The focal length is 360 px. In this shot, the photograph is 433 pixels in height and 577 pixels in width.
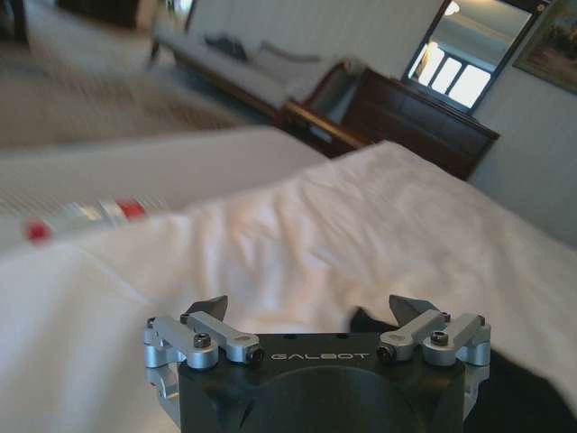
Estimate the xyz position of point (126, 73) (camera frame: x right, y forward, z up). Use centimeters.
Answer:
(-129.6, 281.3, 117.7)

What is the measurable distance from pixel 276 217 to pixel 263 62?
339.7 centimetres

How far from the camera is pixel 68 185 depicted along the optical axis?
63.8 centimetres

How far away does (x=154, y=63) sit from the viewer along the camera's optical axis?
343.7cm

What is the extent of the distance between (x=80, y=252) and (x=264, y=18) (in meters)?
3.760

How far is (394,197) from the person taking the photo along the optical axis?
841mm

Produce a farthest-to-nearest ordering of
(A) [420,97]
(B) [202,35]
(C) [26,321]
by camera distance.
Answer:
(B) [202,35] > (A) [420,97] > (C) [26,321]

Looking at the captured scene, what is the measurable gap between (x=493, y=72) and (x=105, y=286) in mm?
3423

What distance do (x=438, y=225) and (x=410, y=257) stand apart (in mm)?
267

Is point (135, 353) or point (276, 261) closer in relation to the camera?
point (135, 353)

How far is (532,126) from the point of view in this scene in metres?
2.893

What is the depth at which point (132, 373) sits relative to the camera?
22.1 cm

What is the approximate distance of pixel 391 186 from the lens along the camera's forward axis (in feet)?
3.029

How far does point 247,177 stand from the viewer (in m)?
1.018

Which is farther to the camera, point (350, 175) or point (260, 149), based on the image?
point (260, 149)

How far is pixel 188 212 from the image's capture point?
0.400 meters

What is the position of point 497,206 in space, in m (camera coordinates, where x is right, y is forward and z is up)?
(0.775, 1.325, 0.058)

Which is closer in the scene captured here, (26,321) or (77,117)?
(26,321)

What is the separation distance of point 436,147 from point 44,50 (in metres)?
2.939

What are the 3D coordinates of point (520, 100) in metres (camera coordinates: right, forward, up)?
(1.876, 2.876, 0.985)

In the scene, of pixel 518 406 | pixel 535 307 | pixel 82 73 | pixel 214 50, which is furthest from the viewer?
pixel 214 50

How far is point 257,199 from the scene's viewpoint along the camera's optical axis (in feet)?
1.806

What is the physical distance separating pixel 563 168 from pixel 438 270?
3.105 metres
